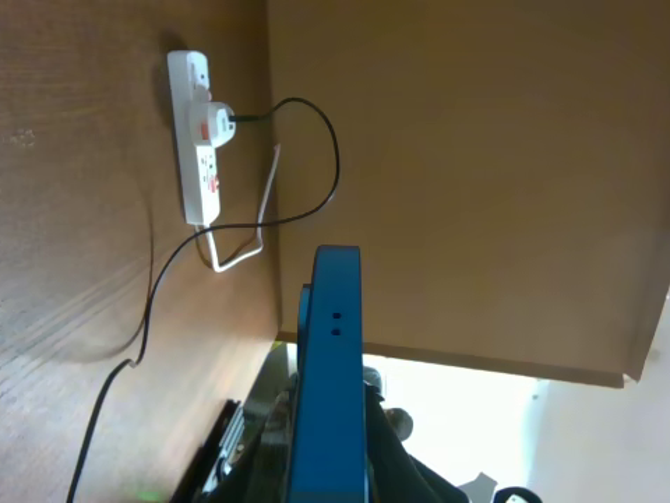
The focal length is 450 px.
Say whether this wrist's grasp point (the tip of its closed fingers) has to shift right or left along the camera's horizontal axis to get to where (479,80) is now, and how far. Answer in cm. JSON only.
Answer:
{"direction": "right", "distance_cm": 26.1}

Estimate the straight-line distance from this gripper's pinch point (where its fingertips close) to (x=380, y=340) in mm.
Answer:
950

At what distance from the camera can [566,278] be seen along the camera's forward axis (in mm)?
896

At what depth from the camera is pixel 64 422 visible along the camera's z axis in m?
0.38

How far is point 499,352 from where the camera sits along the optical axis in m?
0.98

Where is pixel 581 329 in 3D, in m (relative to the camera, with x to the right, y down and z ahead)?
(0.507, 0.160, 0.926)

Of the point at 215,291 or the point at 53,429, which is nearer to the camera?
the point at 53,429

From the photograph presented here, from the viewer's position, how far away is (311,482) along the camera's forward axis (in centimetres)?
6.7

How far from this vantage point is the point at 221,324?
710 millimetres

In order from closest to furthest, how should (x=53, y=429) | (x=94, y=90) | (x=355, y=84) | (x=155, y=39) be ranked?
(x=53, y=429), (x=94, y=90), (x=155, y=39), (x=355, y=84)

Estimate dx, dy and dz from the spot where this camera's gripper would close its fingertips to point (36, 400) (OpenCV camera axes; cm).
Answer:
(-23.0, 8.1, 25.3)

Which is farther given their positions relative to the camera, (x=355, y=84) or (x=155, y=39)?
(x=355, y=84)

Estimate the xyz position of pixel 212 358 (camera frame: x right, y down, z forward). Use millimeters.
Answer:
(-185, 162, 686)

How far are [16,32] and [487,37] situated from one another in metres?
0.72

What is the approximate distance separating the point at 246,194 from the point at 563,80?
1.930 feet

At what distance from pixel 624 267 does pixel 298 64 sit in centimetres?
74.2

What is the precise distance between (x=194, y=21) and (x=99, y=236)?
320mm

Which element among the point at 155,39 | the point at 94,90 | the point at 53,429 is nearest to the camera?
the point at 53,429

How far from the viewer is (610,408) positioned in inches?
99.61

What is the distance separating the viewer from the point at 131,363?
1.555 ft

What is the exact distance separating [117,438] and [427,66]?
0.75 metres

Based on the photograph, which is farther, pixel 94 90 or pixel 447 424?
pixel 447 424

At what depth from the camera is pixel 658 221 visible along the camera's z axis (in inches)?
32.54

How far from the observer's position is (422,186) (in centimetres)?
89.1

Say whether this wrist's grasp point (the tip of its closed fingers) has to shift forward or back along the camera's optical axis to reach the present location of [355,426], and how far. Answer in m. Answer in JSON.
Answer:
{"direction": "back", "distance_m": 0.020}

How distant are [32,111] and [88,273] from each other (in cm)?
14.0

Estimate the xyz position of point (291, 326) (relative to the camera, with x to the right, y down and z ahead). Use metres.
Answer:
(-0.105, 0.178, 1.086)
